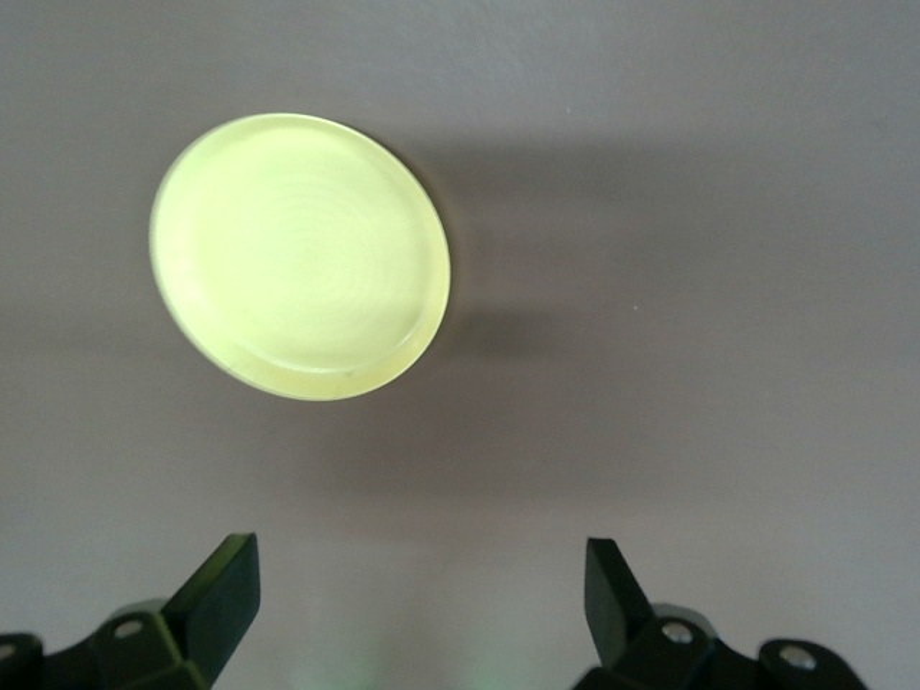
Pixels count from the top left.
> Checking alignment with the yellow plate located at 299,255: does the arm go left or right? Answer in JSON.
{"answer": "left"}
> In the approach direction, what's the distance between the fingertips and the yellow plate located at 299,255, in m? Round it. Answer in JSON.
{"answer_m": 0.21}
